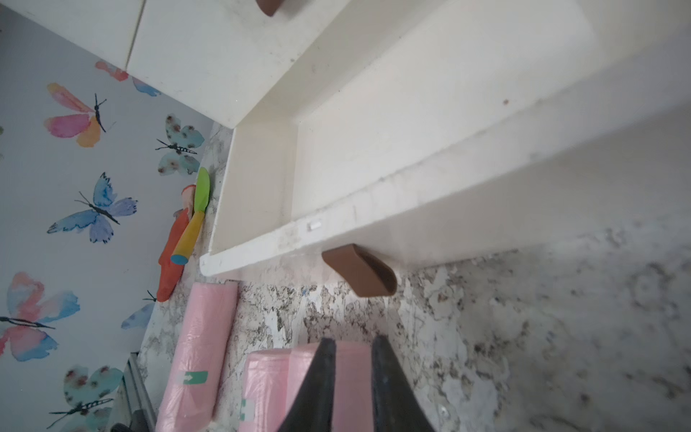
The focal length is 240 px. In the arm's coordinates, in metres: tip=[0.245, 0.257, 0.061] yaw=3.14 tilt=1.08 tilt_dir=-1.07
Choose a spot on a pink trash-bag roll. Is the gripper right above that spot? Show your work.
Pink trash-bag roll: at (188, 402)
Going straight down, the gripper lands at: (418, 347)
Offset right in the picture: about -0.228 m
Offset up in the picture: about -0.052 m
Picture right, in the arm's axes = (cos(yaw), sin(yaw)) = (cos(3.14), sin(3.14)) = (-1.000, 0.002)
Picture up, in the arm's axes = (-sin(yaw), cos(yaw)) = (-0.002, -1.000)
Move = offset right * picture right + offset up * picture up = -0.228 * (-1.000, 0.002) + (-0.052) * (-0.002, -1.000) = (0.228, 0.052) m
Goal = tip + move = (0.245, 0.257) + (0.228, 0.052) = (0.473, 0.309) m
Distance to move = sqrt(0.228^2 + 0.052^2) = 0.234 m
Lined up (within 0.02 m)? 0.234 >= 0.02, so no
